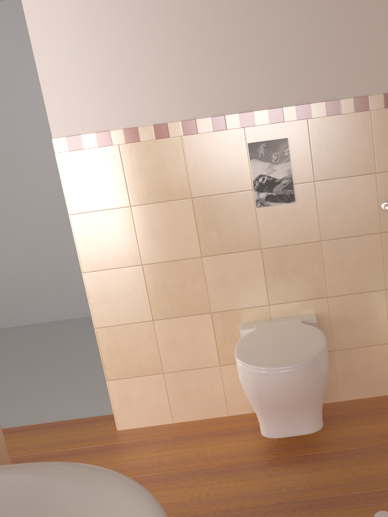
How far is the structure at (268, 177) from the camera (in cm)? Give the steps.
Opposite edges: (267, 140), (275, 205)
Physical size ≈ 27.8 cm
Apparent size = √((275 - 267)² + (205 - 140)²) = 65 px
Focal length ≈ 600 px
Distance = focal length × physical size / apparent size = 600 × 27.8 / 65 = 256.6 cm
